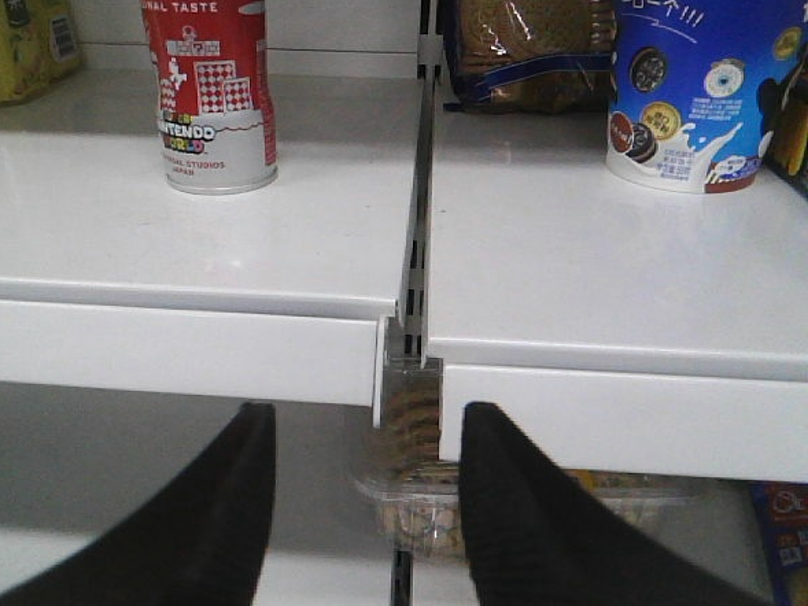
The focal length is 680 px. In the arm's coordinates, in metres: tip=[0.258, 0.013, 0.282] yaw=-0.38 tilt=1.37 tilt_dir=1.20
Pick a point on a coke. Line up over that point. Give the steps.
Coke: at (209, 92)
Going straight down, the gripper lands at: (367, 554)
Gap right in the picture ≈ -0.067 m
Gap up in the picture ≈ 0.198 m
Picture right, in the arm's axes = (cos(yaw), sin(yaw)) = (cos(-0.38), sin(-0.38)) = (0.929, -0.371)
Picture up, in the arm's axes = (-sin(yaw), cos(yaw)) = (0.371, 0.929)
Move = gap right × picture right + gap up × picture up = -0.067 × (0.929, -0.371) + 0.198 × (0.371, 0.929) = (0.011, 0.209) m
New position = tip + move = (0.258, 0.013) + (0.011, 0.209) = (0.269, 0.222) m
Distance to move = √(0.011² + 0.209²) = 0.209 m
Lined up already (within 0.02 m)? 0.209 ≥ 0.02, so no
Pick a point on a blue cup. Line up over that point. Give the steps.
Blue cup: at (690, 87)
Going straight down, the gripper lands at: (367, 554)
Gap right in the picture ≈ 0.132 m
Gap up in the picture ≈ 0.194 m
Picture right, in the arm's axes = (cos(yaw), sin(yaw)) = (cos(-0.38), sin(-0.38)) = (0.929, -0.371)
Picture up, in the arm's axes = (-sin(yaw), cos(yaw)) = (0.371, 0.929)
Move = gap right × picture right + gap up × picture up = 0.132 × (0.929, -0.371) + 0.194 × (0.371, 0.929) = (0.195, 0.131) m
New position = tip + move = (0.258, 0.013) + (0.195, 0.131) = (0.453, 0.144) m
Distance to move = √(0.195² + 0.131²) = 0.235 m
Lined up already (within 0.02 m)? 0.235 ≥ 0.02, so no
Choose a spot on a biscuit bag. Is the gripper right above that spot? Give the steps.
Biscuit bag: at (528, 37)
Going straight down, the gripper lands at: (367, 554)
Gap right in the picture ≈ 0.093 m
Gap up in the picture ≈ 0.326 m
Picture right, in the arm's axes = (cos(yaw), sin(yaw)) = (cos(-0.38), sin(-0.38)) = (0.929, -0.371)
Picture up, in the arm's axes = (-sin(yaw), cos(yaw)) = (0.371, 0.929)
Move = gap right × picture right + gap up × picture up = 0.093 × (0.929, -0.371) + 0.326 × (0.371, 0.929) = (0.207, 0.268) m
New position = tip + move = (0.258, 0.013) + (0.207, 0.268) = (0.465, 0.281) m
Distance to move = √(0.207² + 0.268²) = 0.339 m
Lined up (within 0.02 m)? 0.339 ≥ 0.02, so no
